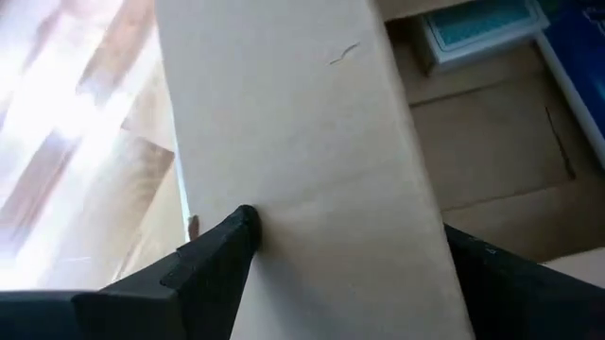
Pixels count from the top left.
Relative to the camera, the blue-green packet at [482, 23] sits at a depth of 7.1 inches.
The point at [95, 95] lies at roughly 8.4 inches from the camera.
The camera sees the point at [428, 150] at a depth of 7.6 inches.
As the crow flies, the blue-green packet at [482, 23] to the point at [428, 150] is 3.2 inches.
